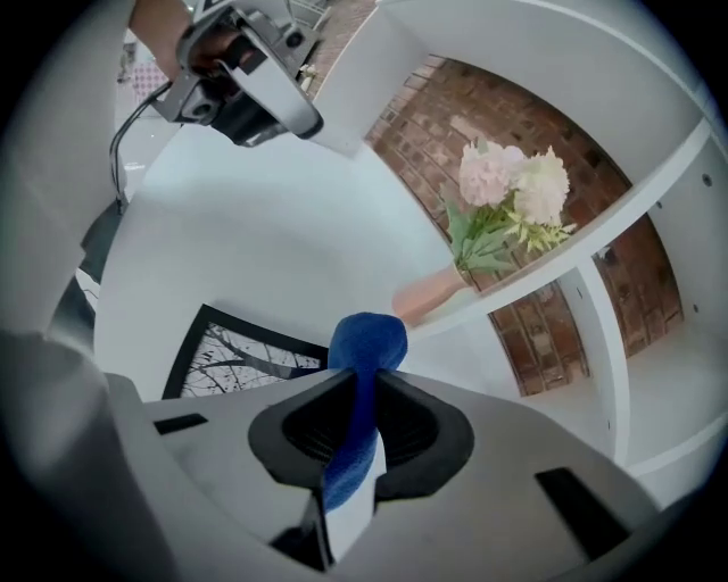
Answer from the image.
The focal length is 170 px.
How far from the camera would you say the surface at (220, 307) is?
around 0.154m

Would you say the white table seen at (263, 239) or the surface at (431, 389) is farther from the camera?
the white table seen at (263, 239)

Estimate the real-world distance between the white table seen at (263, 239) and the surface at (289, 256).
around 0.047m

How far off is the surface at (394, 225) from the surface at (448, 237)?
around 0.163m

Find the distance between the surface at (394, 225) and the camera.
around 0.468m

Check: the surface at (289, 256) nearer than 0.4m to camera?
yes

